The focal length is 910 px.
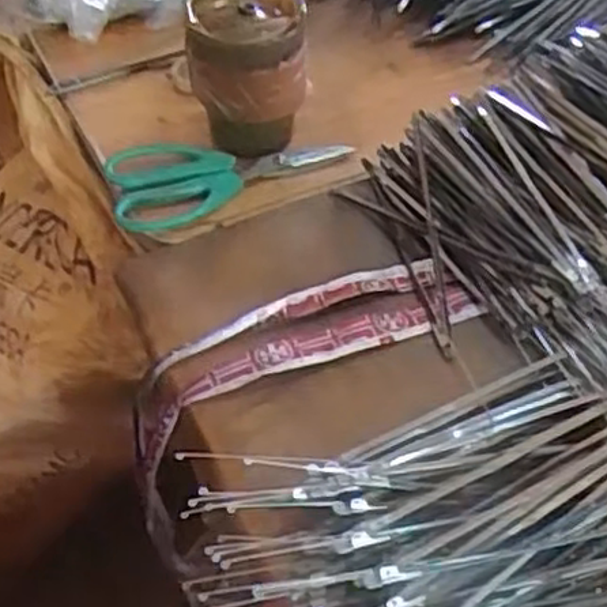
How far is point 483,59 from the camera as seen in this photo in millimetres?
792

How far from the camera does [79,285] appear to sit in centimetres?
79.3

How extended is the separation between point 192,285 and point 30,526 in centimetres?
45.9

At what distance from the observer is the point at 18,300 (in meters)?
0.825

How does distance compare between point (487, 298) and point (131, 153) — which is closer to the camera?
point (487, 298)

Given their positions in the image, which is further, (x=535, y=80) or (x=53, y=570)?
(x=53, y=570)

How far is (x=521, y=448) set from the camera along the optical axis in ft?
1.623

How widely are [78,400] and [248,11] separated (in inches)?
14.19

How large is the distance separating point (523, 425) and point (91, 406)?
423 mm

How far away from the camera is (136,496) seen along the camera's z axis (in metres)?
0.913

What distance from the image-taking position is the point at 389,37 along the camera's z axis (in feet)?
2.668

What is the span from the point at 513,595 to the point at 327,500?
0.104 m

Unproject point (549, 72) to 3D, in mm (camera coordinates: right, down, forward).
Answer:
(184, -172, 676)

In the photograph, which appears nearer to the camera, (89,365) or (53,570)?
(89,365)

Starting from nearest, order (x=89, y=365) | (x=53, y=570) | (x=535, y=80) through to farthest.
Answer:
(x=535, y=80) → (x=89, y=365) → (x=53, y=570)

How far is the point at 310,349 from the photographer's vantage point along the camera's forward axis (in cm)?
56.1

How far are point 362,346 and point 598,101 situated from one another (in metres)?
0.261

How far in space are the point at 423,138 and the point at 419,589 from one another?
34.4 cm

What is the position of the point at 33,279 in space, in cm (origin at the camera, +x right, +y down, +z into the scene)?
(-24.9, -2.2, 84.6)

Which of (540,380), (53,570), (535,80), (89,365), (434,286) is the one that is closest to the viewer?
(540,380)

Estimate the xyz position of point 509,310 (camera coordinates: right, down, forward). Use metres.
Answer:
(0.133, 0.005, 0.580)

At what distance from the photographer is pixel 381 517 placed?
45.8 cm

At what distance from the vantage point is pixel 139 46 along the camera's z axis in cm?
78.4
